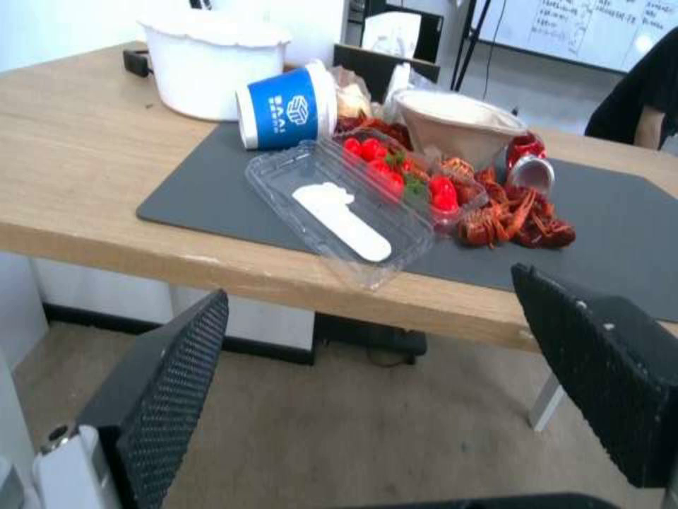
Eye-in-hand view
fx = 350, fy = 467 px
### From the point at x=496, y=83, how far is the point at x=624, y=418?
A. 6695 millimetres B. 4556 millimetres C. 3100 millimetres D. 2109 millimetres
C. 3100 millimetres

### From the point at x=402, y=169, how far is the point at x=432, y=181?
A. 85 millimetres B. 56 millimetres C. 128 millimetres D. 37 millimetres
D. 37 millimetres

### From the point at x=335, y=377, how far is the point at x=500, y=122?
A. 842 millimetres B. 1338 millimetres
A. 842 millimetres

